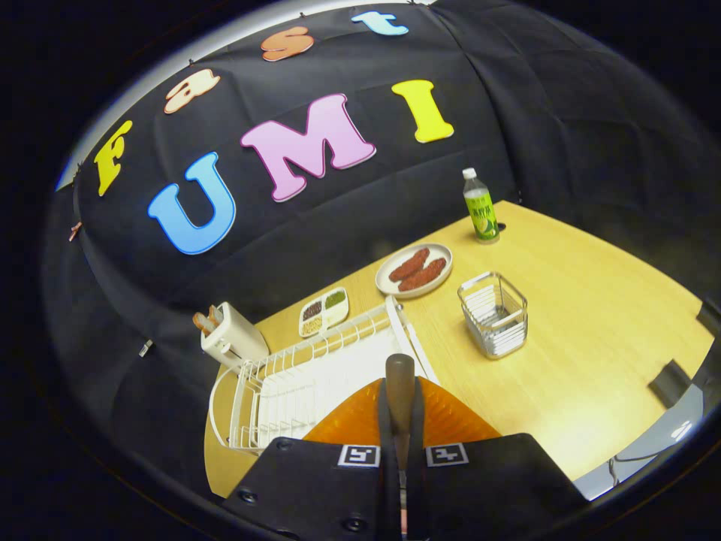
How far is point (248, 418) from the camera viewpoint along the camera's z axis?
416 mm

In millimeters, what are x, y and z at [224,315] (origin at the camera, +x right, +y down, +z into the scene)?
(-349, 124, 547)

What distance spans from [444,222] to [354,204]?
31.8cm

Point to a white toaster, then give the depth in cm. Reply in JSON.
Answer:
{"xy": [230, 336], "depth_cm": 50.4}

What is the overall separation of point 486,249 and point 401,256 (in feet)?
0.728

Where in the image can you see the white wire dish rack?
[284, 394]

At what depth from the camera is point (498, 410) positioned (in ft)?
0.745

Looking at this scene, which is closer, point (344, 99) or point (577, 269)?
point (577, 269)

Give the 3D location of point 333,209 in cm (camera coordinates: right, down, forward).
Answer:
(-8.6, -21.3, 73.0)

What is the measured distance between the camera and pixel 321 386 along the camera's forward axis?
41.1 centimetres

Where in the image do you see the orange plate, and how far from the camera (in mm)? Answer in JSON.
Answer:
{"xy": [454, 417], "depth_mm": 82}

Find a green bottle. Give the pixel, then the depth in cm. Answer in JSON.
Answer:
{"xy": [481, 207], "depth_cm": 45.9}

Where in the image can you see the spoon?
(400, 379)

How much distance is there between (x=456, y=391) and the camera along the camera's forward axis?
0.287 metres

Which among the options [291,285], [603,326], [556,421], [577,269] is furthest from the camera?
[291,285]

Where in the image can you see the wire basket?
[493,313]

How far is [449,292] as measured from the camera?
0.457 metres

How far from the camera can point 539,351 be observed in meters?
0.257

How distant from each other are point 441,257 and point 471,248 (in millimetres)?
82

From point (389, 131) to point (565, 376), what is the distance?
32.01 inches

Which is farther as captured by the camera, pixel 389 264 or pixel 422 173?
pixel 422 173

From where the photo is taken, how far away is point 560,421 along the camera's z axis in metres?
0.160

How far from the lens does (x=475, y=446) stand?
0.054 m
